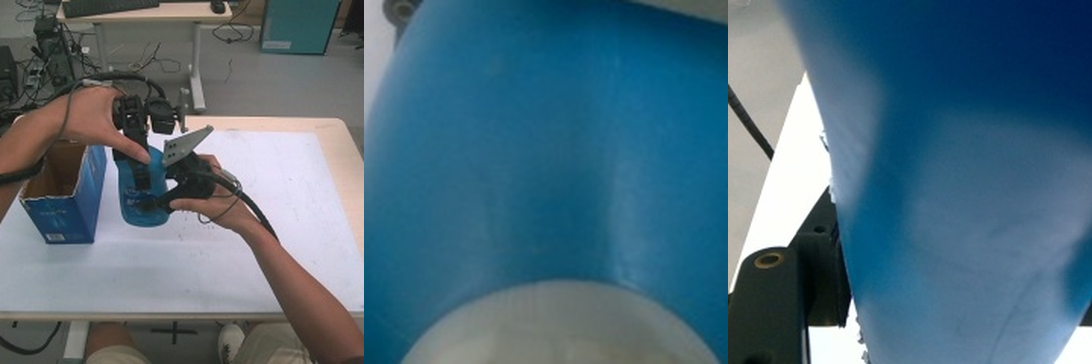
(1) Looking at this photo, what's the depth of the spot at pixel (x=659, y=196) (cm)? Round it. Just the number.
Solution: 8
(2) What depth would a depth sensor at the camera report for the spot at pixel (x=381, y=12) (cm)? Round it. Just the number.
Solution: 29
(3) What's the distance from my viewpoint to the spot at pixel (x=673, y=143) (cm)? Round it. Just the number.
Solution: 8
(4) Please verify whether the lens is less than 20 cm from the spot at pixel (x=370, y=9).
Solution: No.
